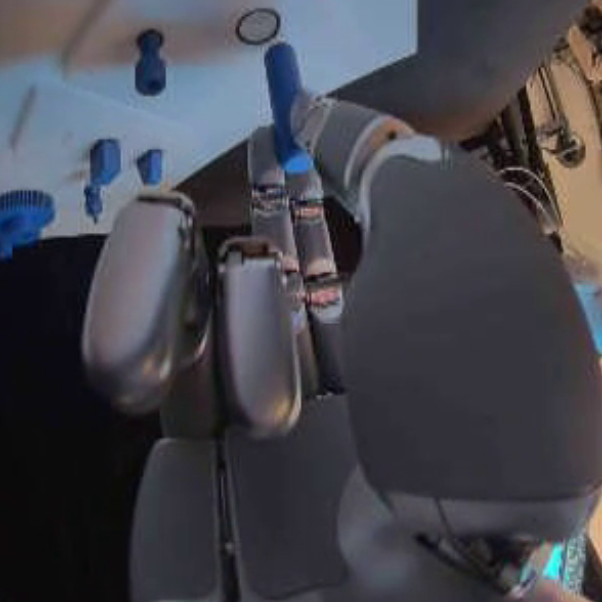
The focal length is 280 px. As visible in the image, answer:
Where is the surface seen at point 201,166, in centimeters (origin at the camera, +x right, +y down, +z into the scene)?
(-9.8, -9.6, 24.6)

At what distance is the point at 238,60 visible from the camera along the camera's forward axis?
12.6cm

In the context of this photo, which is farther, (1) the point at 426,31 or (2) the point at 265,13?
(1) the point at 426,31

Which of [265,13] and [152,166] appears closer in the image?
[265,13]

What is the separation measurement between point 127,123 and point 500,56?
33.5 centimetres

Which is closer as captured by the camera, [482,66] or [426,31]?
[426,31]

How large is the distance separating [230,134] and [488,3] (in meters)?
0.217

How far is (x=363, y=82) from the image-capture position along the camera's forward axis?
192 mm

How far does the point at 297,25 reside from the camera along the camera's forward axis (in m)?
0.113

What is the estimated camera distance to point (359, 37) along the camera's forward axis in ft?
0.439

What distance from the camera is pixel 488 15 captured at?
0.417ft

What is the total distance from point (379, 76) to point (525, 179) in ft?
1.542

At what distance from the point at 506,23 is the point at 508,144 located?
38.7 cm

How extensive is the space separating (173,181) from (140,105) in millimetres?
118

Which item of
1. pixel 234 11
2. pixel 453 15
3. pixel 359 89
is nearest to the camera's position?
pixel 234 11

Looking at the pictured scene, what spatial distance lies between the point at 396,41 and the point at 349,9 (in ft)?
0.190

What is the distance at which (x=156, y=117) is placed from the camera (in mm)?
147

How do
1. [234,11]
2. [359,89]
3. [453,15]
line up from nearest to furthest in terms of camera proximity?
1. [234,11]
2. [453,15]
3. [359,89]

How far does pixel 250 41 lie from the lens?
0.376 ft

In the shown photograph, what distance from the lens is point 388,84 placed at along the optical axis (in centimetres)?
20.7

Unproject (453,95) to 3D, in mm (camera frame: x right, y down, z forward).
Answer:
(181, -198, 261)

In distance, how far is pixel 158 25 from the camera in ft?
0.282

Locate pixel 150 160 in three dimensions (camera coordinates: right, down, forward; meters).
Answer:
(-0.112, -0.073, 0.177)
